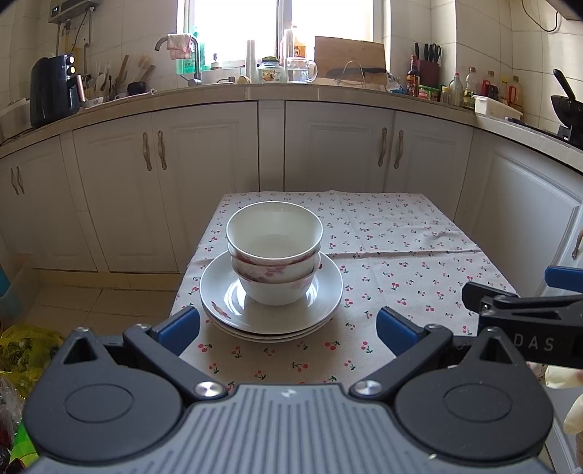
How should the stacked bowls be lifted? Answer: Grip them gently by the rim and lift slowly, keeping the stack upright.
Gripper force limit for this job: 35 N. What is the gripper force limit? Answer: 35 N
the depth at the spot at pixel (479, 111)? Answer in a sentence. Answer: The spot at pixel (479, 111) has a depth from the camera of 81.5 centimetres.
Give me the range from the camera to the spot at pixel (89, 305). Answer in a sentence. Answer: The range from the camera to the spot at pixel (89, 305) is 102.0 centimetres.
Depth estimate for the crowded counter at (328, 89), please. Answer in a sentence. Answer: The distance between the lens and the crowded counter at (328, 89) is 71.7 centimetres.
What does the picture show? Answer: A kitchen with stacked bowls and plates on a patterned table, a cluttered counter behind, and dark gripper parts in the foreground.
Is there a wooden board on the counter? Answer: Yes, there is.
Does the spot at pixel (82, 303) fall at a range of less than 50 centimetres from the camera? Answer: no
